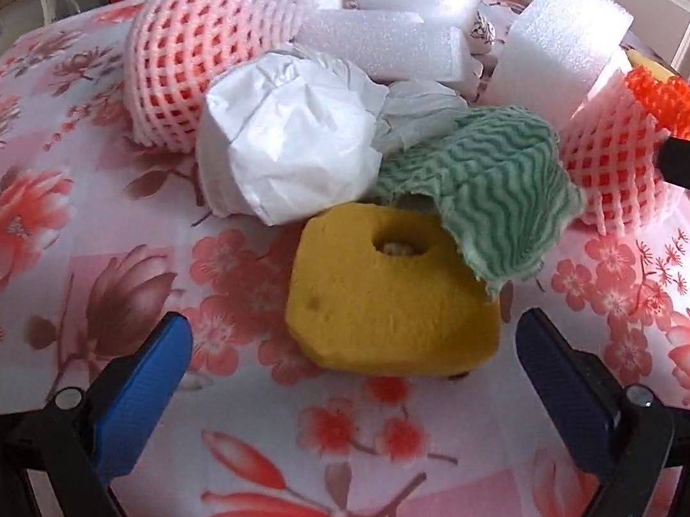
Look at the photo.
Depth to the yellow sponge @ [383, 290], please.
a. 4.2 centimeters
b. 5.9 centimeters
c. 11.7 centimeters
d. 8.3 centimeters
c
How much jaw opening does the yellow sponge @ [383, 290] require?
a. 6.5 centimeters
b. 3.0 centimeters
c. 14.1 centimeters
a
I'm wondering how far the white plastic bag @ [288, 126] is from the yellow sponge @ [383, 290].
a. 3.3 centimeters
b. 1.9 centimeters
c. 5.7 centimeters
c
